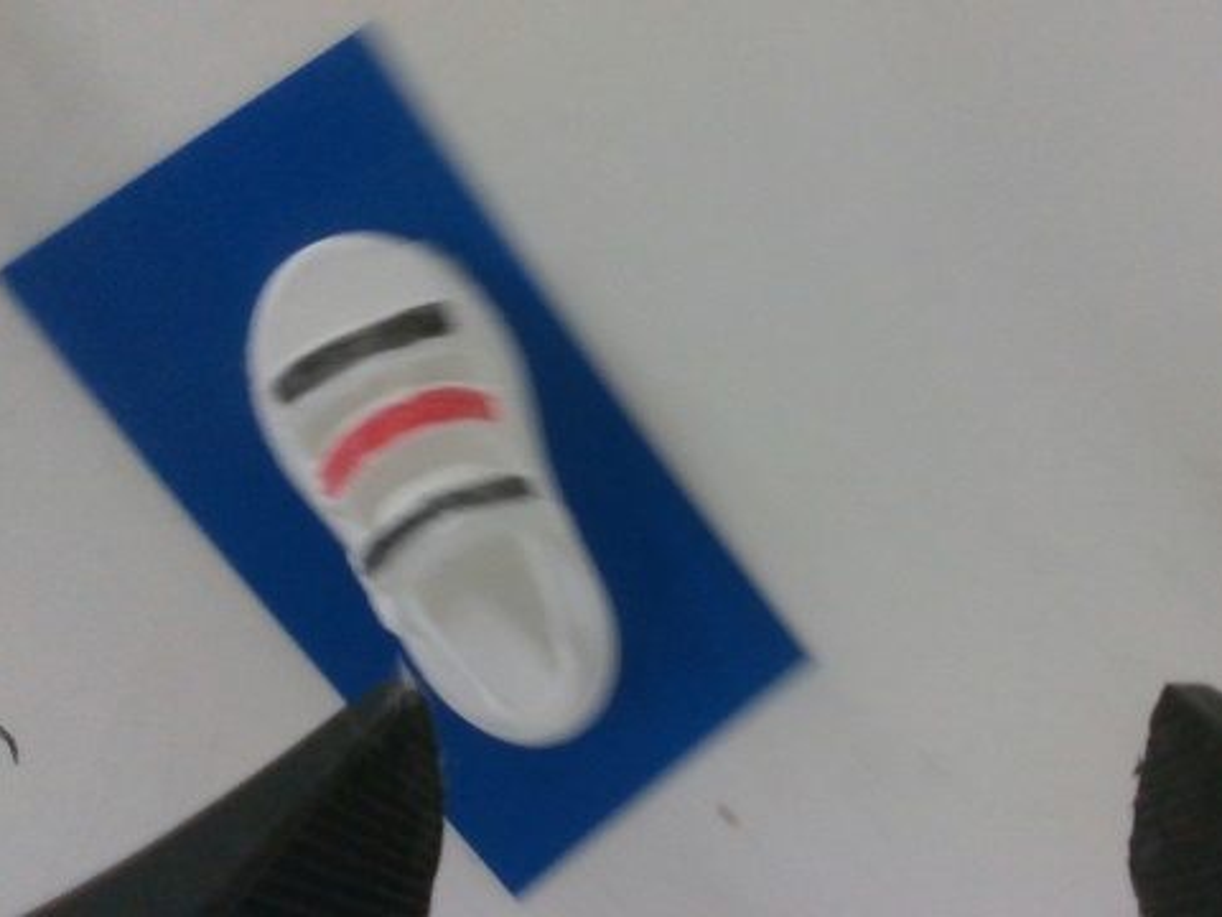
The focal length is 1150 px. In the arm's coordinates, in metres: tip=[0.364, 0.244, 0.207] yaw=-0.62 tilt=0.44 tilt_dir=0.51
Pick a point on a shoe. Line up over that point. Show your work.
Shoe: at (421, 485)
Going straight down, the gripper lands at: (611, 599)
Gap right in the image: about -0.047 m
Gap up in the image: about 0.030 m
Image right, in the arm's axes = (cos(yaw), sin(yaw)) = (cos(-0.62), sin(-0.62)) = (0.814, -0.581)
Image up, in the arm's axes = (-sin(yaw), cos(yaw)) = (0.581, 0.814)
Move = gap right * image right + gap up * image up = -0.047 * (0.814, -0.581) + 0.030 * (0.581, 0.814) = (-0.021, 0.052) m
New position = tip + move = (0.364, 0.244) + (-0.021, 0.052) = (0.343, 0.296) m
Length of the move = sqrt((-0.021)^2 + 0.052^2) = 0.056 m
Lined up before moving (within 0.02 m)? 0.056 >= 0.02, so no
